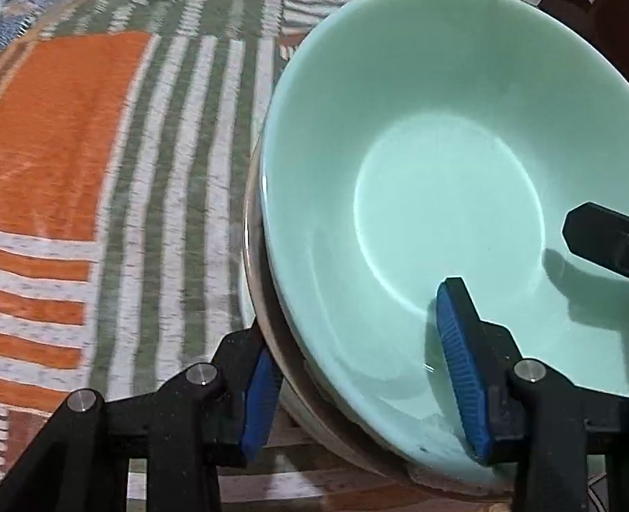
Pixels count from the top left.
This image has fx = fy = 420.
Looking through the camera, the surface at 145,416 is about seventy-four millimetres away.
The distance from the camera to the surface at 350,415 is seventy-eight millimetres.
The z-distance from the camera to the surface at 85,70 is two hundred fifty-nine millimetres.
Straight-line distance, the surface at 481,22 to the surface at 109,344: two hundred eleven millimetres.
